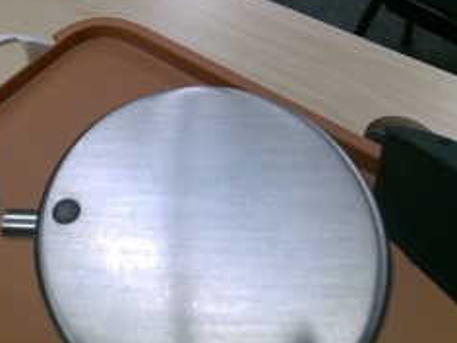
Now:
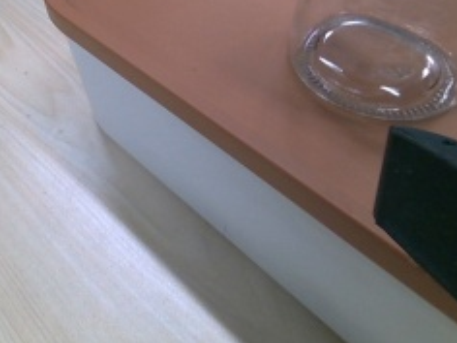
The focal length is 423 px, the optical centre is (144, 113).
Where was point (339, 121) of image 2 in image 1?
out of view
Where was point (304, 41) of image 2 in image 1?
out of view
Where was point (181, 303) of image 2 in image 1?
out of view
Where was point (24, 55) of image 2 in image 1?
out of view
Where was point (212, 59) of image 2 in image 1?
out of view
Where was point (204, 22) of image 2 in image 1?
[12, 284]
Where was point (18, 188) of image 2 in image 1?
out of view
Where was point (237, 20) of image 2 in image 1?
hidden
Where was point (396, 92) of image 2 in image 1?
out of view
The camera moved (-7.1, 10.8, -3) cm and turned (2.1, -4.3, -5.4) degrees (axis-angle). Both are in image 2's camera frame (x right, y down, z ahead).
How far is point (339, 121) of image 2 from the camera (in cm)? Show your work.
In image 1: out of view, so can't triangulate
Estimated depth ≈ 15.0 cm
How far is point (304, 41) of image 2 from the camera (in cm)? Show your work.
In image 1: out of view, so can't triangulate
Estimated depth ≈ 15.9 cm
